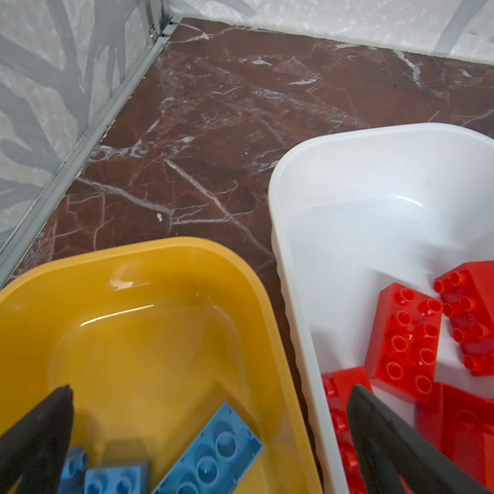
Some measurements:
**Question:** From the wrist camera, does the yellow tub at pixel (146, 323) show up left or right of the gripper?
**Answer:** left

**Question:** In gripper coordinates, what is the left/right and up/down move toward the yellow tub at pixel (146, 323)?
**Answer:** 4cm left and 5cm down

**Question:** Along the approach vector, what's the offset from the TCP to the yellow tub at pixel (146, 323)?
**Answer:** about 10cm

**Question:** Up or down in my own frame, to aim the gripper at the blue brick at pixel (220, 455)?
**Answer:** down

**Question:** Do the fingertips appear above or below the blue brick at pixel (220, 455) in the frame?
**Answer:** above

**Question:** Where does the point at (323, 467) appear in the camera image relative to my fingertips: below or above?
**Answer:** below

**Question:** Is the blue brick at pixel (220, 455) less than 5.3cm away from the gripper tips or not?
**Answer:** no

